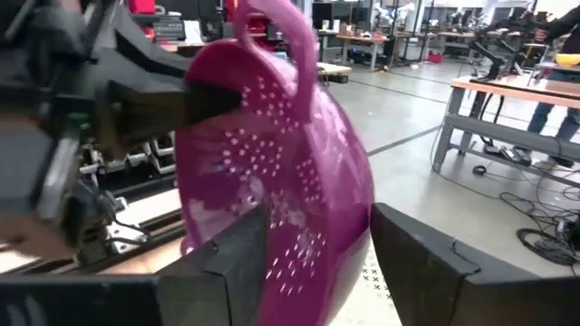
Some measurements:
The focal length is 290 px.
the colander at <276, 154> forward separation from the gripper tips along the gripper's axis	0.08 m
